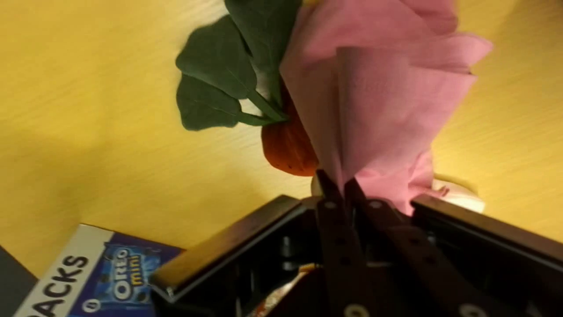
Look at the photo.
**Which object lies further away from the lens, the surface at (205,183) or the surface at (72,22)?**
The surface at (205,183)

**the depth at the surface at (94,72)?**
About 0.312 m

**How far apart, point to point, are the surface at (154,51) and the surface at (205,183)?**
About 0.150 m

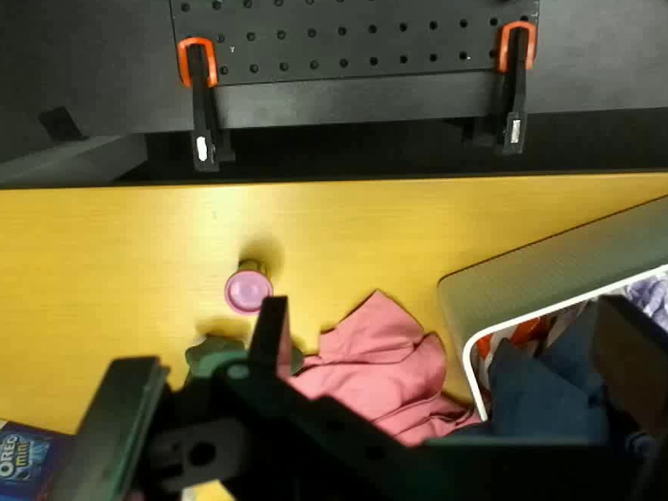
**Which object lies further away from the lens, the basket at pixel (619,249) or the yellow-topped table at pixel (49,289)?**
The yellow-topped table

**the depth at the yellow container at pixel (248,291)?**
About 0.583 m

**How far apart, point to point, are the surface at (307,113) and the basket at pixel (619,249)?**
About 0.325 m

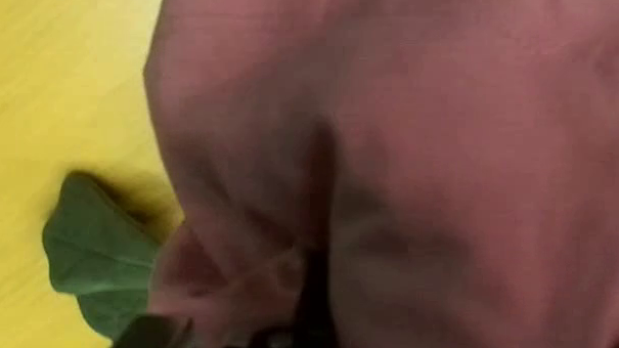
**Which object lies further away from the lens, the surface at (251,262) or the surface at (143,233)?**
The surface at (143,233)

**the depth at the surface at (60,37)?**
About 0.382 m

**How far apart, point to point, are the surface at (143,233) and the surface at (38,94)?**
About 0.089 m

